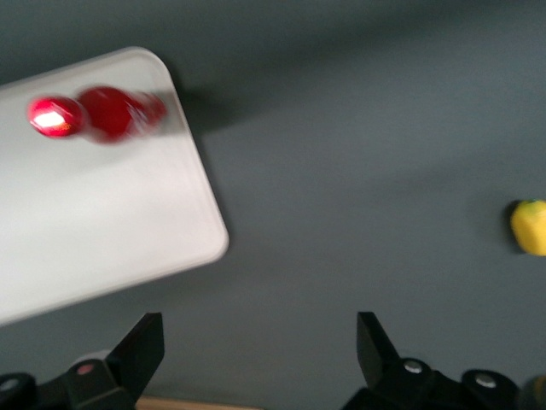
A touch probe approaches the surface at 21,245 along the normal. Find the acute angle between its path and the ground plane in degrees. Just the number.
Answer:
90
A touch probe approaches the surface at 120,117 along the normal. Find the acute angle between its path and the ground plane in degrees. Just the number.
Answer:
31
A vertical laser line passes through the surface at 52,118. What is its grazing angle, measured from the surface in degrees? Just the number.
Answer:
88
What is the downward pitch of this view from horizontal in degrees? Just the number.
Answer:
75
